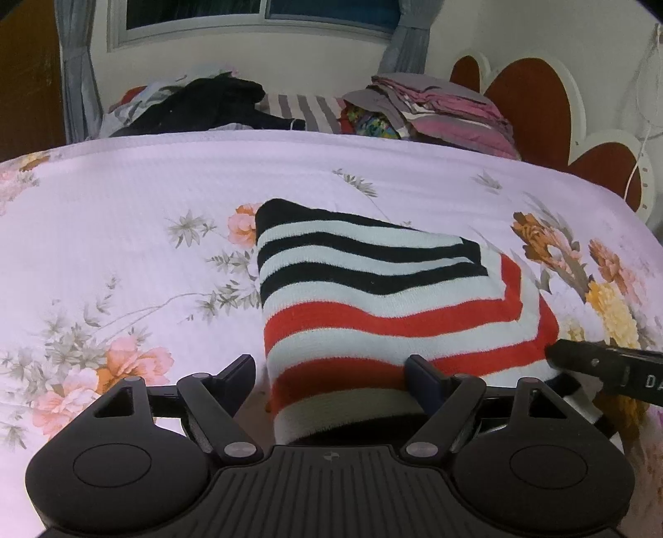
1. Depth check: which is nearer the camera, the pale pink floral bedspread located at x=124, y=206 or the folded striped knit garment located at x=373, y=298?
the folded striped knit garment
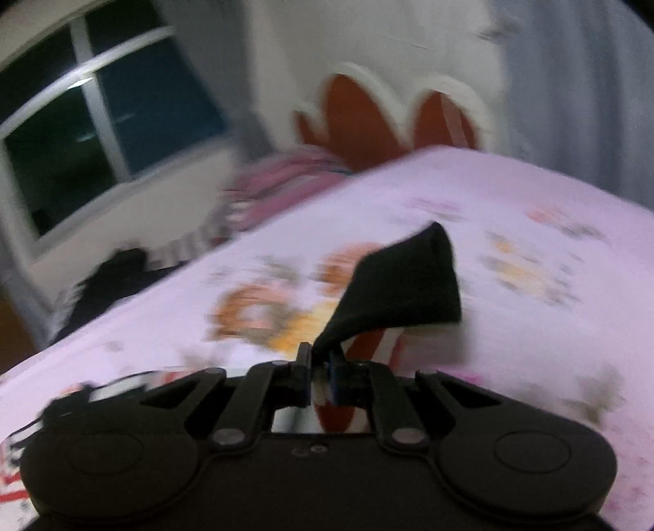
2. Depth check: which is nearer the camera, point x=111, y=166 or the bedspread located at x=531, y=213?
the bedspread located at x=531, y=213
